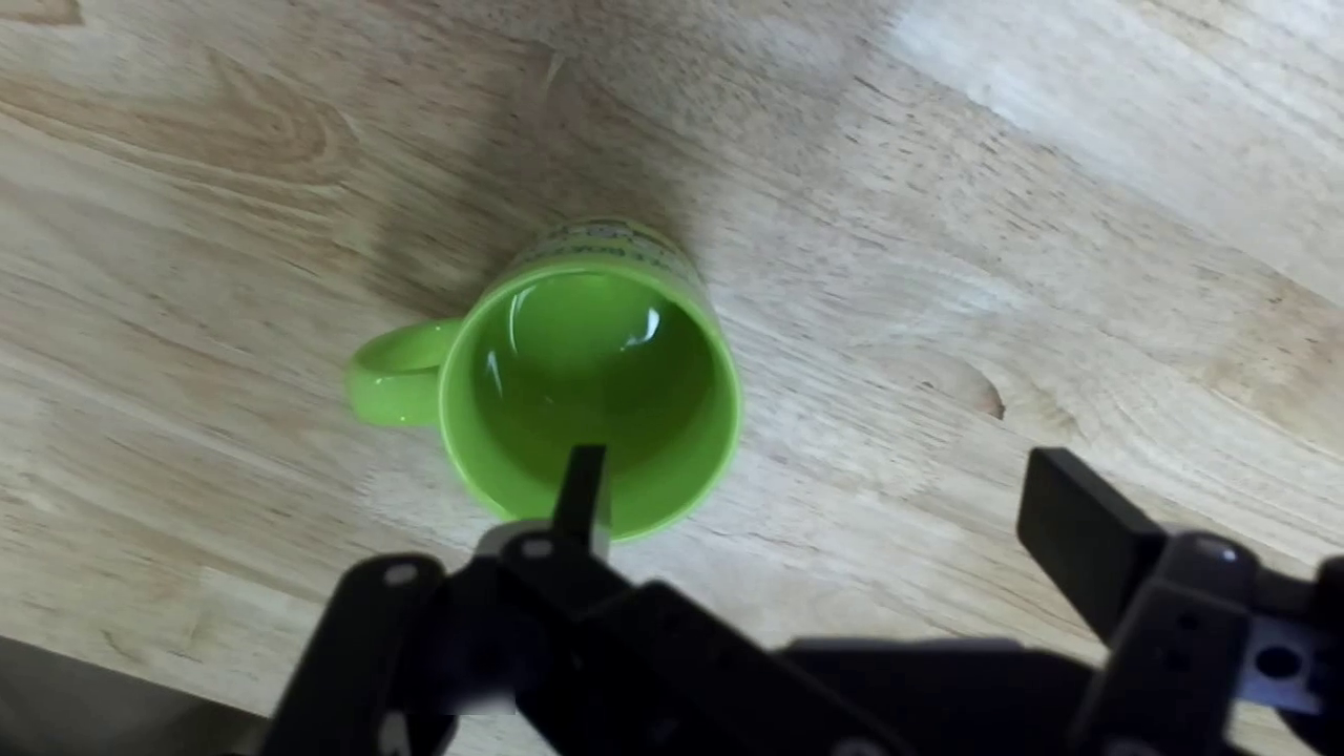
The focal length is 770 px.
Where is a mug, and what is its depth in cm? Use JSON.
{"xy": [588, 369], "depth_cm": 30.6}
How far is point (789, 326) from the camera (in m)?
0.309
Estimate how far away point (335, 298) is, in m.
0.295
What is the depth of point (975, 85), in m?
0.281
